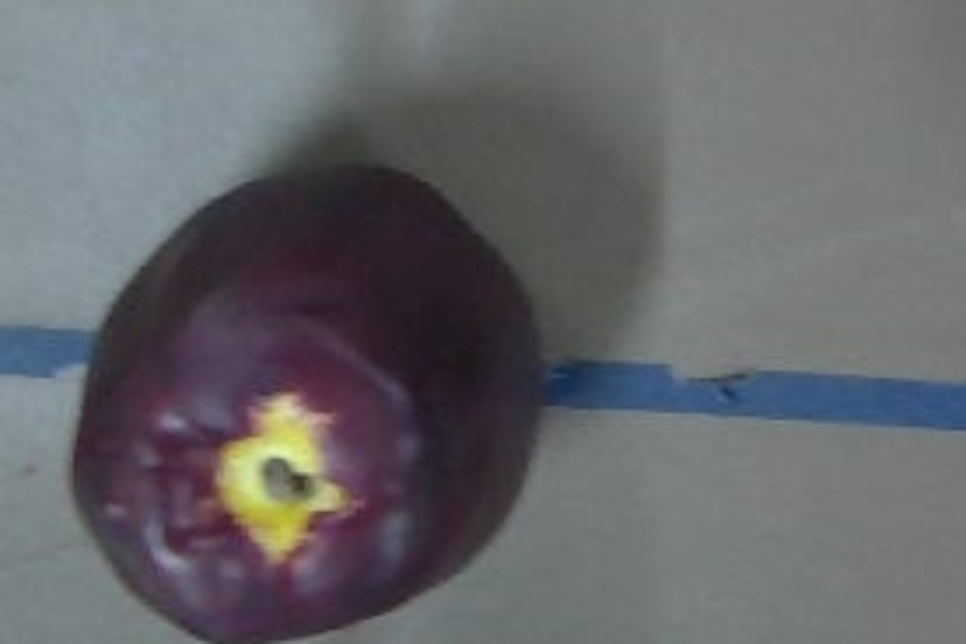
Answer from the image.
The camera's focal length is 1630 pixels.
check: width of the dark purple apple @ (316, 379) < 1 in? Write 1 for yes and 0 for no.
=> 0
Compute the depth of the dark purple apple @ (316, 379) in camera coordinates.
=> 0.243 m
